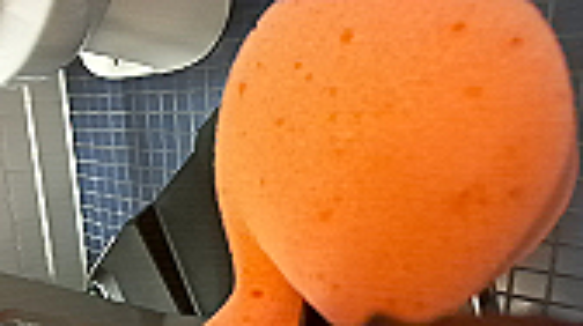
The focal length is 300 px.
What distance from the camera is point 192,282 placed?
49.2 cm

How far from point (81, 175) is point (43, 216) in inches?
6.63

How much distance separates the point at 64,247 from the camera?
102.9 cm

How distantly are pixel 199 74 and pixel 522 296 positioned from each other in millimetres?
768

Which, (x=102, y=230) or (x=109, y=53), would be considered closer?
(x=109, y=53)

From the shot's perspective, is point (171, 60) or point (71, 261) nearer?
point (171, 60)

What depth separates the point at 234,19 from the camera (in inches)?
25.69

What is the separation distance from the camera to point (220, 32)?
2.210 feet

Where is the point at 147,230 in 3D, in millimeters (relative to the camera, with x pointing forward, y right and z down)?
(501, -225, 108)

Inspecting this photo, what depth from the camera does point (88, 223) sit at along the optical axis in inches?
41.28

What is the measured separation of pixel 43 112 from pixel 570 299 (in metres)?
1.340

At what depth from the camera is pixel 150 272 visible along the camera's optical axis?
487 millimetres

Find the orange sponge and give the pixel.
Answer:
(390, 157)

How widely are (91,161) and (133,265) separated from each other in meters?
0.636

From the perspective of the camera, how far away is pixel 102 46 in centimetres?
57.9

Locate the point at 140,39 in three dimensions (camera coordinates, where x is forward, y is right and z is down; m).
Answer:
(0.597, -0.282, -0.249)

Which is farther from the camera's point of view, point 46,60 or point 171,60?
point 171,60

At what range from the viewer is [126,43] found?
0.592 metres
